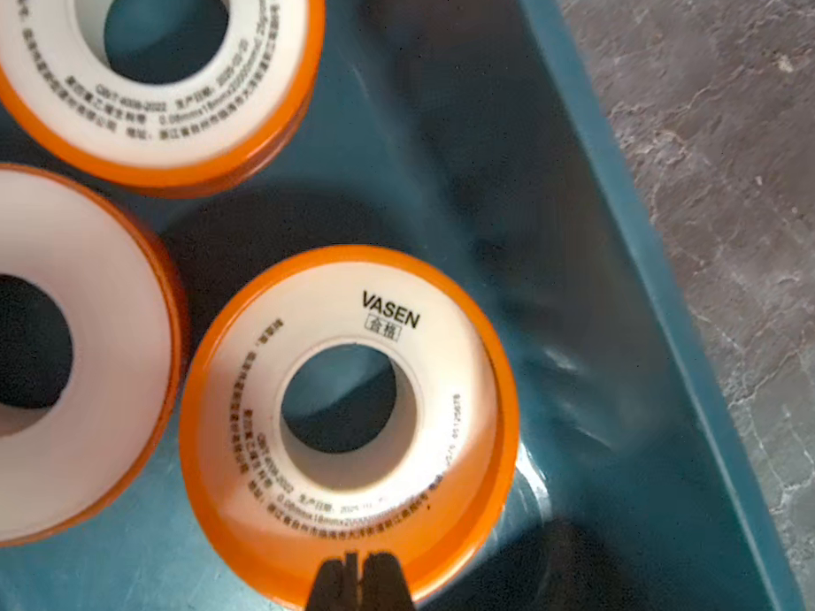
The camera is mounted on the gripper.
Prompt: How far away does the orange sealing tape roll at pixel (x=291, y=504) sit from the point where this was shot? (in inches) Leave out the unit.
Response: 5.0

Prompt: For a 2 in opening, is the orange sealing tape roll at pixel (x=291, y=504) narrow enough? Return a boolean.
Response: False

